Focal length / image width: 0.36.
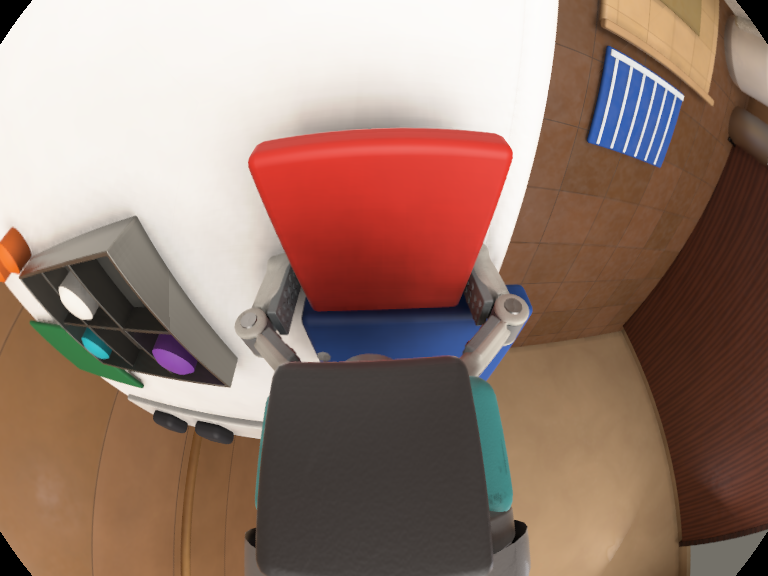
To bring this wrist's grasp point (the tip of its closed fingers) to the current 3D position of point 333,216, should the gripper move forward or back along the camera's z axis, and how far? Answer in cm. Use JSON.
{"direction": "back", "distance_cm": 5.4}

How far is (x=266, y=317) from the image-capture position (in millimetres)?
91

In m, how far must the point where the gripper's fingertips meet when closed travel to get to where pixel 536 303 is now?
1.735

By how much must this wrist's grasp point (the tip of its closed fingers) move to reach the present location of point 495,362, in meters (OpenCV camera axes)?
(0.064, 0.055, 0.019)

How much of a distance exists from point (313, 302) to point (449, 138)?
75 mm

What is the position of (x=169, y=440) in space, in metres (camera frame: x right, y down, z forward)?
(-0.756, 0.537, 0.649)

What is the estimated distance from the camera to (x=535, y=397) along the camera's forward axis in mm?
1676

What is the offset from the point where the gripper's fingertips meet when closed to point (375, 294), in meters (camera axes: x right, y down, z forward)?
(0.000, 0.016, -0.022)

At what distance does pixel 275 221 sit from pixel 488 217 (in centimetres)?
5.5

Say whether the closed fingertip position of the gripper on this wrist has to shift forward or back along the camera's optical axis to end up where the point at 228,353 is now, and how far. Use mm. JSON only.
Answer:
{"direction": "forward", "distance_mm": 53}

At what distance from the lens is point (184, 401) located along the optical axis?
303mm

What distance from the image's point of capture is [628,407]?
4.827 feet

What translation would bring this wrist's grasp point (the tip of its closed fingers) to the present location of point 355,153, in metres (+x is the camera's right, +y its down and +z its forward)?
(-0.003, -0.013, -0.069)

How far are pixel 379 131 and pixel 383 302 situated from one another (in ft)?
0.210

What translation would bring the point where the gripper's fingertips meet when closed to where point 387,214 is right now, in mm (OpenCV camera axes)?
(3, -4, -54)

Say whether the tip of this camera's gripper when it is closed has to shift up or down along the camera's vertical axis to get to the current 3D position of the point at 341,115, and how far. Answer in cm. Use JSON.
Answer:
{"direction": "up", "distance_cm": 3.8}

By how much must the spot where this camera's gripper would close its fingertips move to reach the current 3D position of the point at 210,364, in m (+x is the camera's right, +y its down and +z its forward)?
(-0.109, 0.063, 0.028)

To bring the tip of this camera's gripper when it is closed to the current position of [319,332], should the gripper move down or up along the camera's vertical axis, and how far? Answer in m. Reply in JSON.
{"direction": "down", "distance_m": 0.032}

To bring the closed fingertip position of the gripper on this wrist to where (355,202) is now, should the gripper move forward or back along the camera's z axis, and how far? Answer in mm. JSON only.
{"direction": "back", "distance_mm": 58}

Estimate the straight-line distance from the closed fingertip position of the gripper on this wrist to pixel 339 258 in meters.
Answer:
0.042
